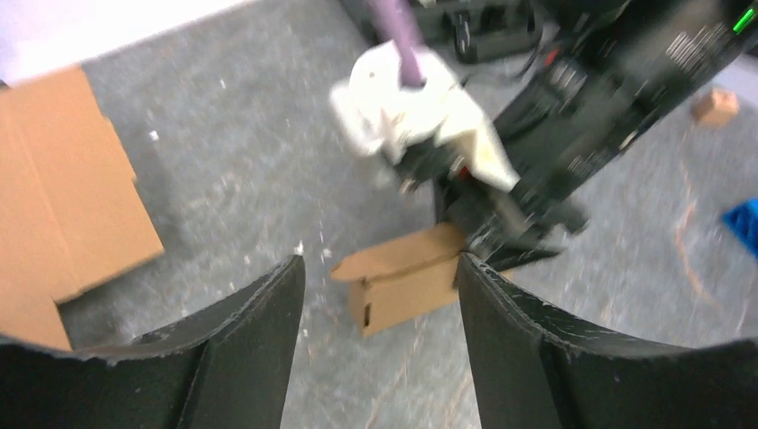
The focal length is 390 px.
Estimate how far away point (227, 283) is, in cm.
32.5
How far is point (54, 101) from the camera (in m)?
0.296
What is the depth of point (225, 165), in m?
0.386
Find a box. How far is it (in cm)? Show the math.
Pixel: (717, 107)
Edge pixels: (703, 95), (729, 121)
Apparent size = √((729 - 703)² + (121 - 95)²) = 37 px
True size ≈ 4.5 cm
Depth = focal length · true size / apparent size = 390 · 4.5 / 37 = 47.4 cm
